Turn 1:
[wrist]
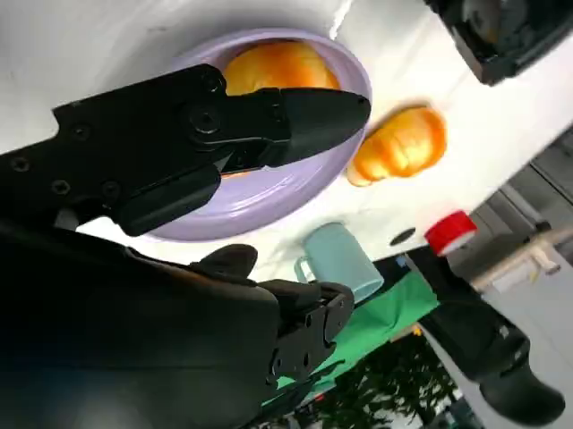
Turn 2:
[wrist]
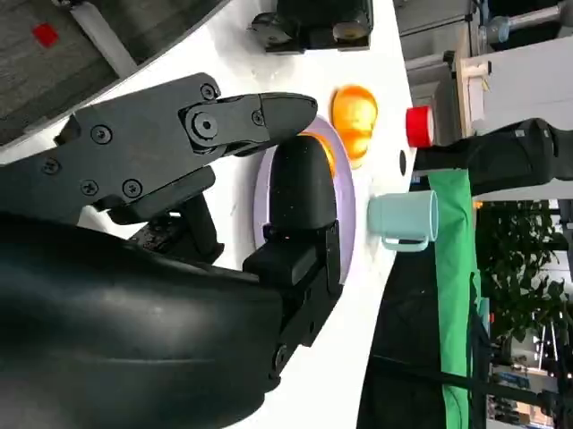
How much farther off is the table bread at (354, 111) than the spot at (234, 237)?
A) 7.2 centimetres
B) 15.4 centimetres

B

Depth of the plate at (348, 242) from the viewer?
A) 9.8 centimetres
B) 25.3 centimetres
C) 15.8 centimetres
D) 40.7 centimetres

D

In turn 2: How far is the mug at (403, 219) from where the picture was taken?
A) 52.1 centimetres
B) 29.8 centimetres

A

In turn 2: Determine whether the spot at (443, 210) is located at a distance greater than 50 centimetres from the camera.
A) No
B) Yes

B

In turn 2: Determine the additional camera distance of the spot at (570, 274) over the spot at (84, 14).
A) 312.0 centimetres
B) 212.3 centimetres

A

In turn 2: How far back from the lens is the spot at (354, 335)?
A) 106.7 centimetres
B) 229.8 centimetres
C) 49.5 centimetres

C

